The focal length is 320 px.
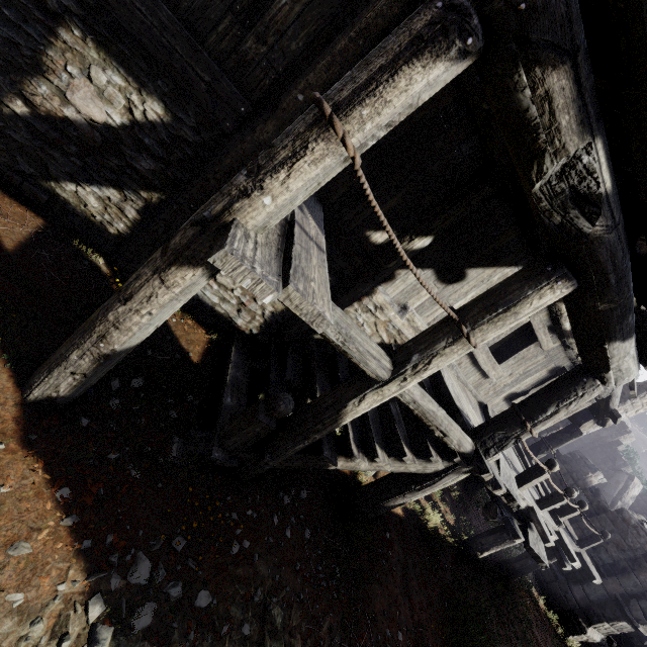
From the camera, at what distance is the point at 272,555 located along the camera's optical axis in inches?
158

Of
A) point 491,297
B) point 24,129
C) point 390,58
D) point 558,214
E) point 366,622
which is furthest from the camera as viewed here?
point 366,622

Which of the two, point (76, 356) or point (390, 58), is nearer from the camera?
point (390, 58)

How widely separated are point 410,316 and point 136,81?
16.2 feet

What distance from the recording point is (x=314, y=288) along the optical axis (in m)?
2.51

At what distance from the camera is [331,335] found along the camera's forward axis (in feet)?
9.80

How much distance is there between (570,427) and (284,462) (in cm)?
979

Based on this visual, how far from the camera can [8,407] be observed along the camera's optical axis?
9.40 feet

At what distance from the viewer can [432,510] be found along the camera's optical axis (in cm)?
823

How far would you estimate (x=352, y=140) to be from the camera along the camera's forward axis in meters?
2.03

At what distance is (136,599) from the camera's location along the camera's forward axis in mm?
2748

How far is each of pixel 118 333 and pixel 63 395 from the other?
1.01 meters

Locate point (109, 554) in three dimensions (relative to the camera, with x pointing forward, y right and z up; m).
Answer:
(2.83, -1.87, -2.02)

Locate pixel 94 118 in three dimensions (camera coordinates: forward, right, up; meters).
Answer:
(3.55, -2.51, 2.24)

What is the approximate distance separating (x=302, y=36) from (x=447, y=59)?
238 centimetres

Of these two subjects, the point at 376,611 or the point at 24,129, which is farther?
the point at 376,611

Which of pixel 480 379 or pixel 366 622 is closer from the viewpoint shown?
pixel 366 622

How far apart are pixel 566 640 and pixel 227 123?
1672 centimetres

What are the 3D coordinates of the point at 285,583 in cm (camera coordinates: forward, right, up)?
(396, -46, -318)

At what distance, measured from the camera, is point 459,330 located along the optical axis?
3.17 meters

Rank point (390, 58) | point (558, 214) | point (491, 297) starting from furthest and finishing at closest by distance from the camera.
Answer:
point (491, 297) → point (558, 214) → point (390, 58)

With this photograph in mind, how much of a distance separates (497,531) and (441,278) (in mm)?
6689

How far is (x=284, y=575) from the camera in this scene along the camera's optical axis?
4000mm
